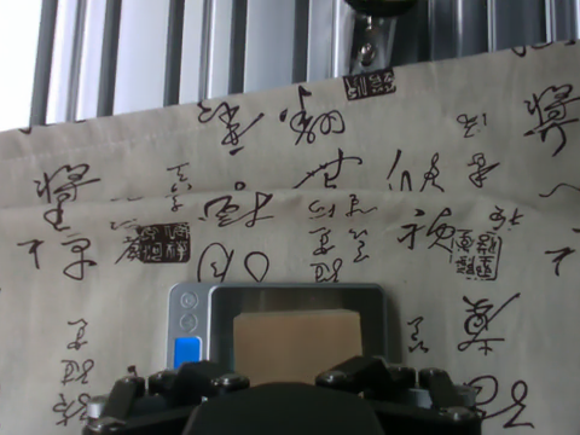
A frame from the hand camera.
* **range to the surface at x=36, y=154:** 32 cm
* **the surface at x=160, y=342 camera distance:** 31 cm
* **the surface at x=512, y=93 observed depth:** 34 cm
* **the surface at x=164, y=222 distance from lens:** 31 cm
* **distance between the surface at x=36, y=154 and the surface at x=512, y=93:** 29 cm
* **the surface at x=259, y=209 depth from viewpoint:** 30 cm
